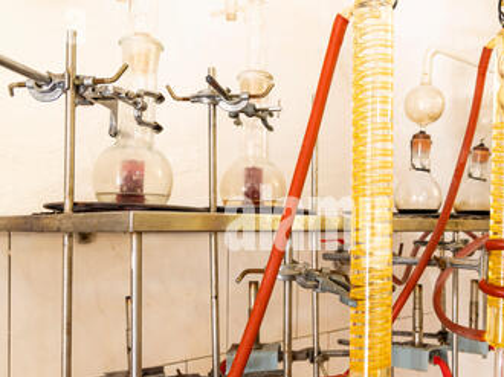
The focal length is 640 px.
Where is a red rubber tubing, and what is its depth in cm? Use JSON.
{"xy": [277, 244], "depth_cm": 76.8}
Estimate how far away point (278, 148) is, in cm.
131.6
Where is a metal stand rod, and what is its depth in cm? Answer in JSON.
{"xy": [69, 241], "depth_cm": 81.5}
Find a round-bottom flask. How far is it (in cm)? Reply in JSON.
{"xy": [252, 173], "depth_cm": 95.4}
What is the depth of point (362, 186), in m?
0.759
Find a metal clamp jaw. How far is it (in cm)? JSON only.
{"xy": [81, 87], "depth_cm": 79.5}
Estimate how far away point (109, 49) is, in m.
1.031
